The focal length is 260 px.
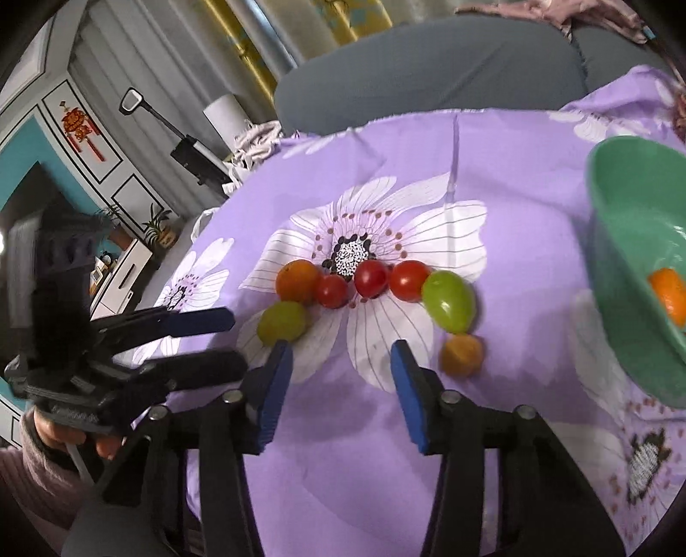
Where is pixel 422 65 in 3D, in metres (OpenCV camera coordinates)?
(0.154, -0.426, 0.375)

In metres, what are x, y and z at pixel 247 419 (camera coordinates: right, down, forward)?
(-0.030, 0.044, 0.070)

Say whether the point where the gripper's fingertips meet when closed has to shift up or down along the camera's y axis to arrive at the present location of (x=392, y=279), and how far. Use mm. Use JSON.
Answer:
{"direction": "up", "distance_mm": 37}

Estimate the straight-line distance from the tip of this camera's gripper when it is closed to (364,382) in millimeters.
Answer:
52

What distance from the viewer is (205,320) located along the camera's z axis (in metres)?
0.170

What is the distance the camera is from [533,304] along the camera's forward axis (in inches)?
5.03

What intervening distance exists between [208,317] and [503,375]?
19.5 cm

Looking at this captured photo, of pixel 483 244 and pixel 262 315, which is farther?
pixel 262 315

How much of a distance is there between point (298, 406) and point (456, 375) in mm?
110

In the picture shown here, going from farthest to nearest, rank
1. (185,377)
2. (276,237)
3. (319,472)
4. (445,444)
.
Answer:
1. (276,237)
2. (319,472)
3. (185,377)
4. (445,444)

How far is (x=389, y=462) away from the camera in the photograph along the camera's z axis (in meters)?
0.123

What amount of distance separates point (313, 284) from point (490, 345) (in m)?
0.148

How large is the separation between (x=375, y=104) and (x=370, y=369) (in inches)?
21.46

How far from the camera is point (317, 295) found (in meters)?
0.219

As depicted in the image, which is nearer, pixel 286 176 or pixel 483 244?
pixel 483 244

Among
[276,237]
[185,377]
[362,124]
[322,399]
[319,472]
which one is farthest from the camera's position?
[362,124]

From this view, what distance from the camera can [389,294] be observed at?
20.7 centimetres

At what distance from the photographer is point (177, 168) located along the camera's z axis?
5.216 feet

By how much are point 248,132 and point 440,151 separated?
0.648 meters

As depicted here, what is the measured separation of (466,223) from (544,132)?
25.1 centimetres

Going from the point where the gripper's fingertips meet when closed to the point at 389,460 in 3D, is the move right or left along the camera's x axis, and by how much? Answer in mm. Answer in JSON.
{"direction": "right", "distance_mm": 24}

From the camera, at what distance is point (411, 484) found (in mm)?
107

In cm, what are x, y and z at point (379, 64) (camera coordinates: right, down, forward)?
(7.5, -45.8, 41.8)

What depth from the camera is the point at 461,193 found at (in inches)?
8.01

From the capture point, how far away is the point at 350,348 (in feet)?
0.625

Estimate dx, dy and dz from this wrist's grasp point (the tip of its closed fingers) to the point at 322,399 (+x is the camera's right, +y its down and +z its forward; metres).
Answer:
(-0.017, 0.046, 0.041)

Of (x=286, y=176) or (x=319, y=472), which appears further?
(x=286, y=176)
